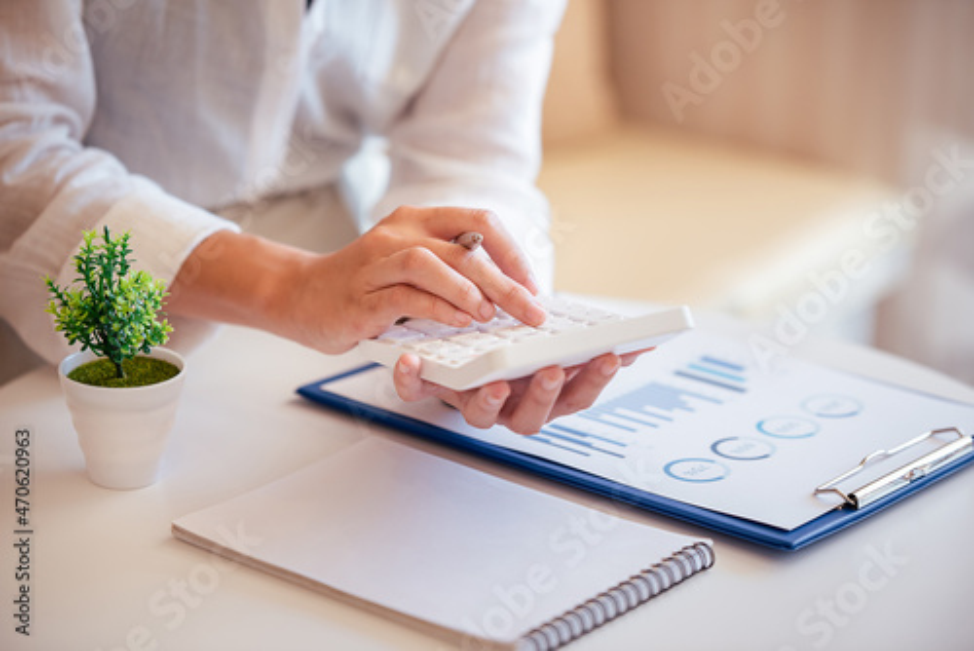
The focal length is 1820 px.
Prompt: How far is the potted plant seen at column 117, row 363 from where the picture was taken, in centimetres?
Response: 97.2 cm

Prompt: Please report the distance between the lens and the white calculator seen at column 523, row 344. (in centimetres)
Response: 92.3 cm

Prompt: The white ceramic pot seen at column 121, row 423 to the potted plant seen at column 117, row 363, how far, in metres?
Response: 0.033 m

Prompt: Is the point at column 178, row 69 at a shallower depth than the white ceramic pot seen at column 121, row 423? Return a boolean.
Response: False

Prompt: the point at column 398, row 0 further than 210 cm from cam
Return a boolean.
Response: False

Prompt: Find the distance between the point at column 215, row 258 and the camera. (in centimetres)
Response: 110.2 cm

